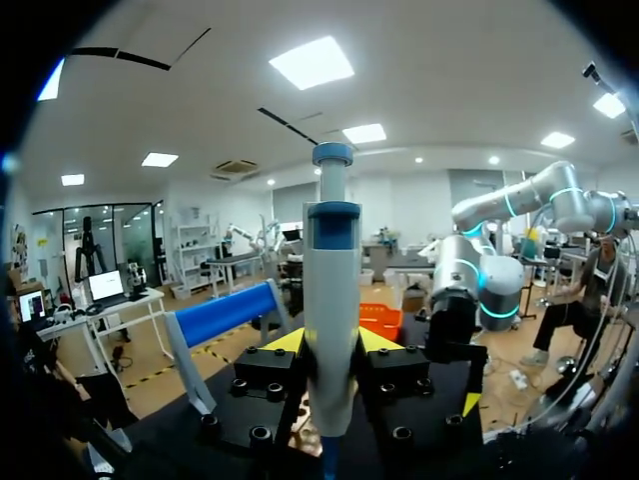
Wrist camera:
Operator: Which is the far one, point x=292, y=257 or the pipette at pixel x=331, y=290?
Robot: Point x=292, y=257 is the more distant one.
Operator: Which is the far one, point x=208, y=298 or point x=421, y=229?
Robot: Point x=421, y=229 is the more distant one.
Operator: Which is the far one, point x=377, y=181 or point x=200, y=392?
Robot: Point x=377, y=181 is the more distant one.
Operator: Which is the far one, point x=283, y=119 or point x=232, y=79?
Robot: Point x=283, y=119 is the more distant one.
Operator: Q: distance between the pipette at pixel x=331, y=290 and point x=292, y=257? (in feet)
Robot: Close to 8.5 ft.
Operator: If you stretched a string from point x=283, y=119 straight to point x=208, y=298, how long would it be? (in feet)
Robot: They're about 11.1 ft apart.
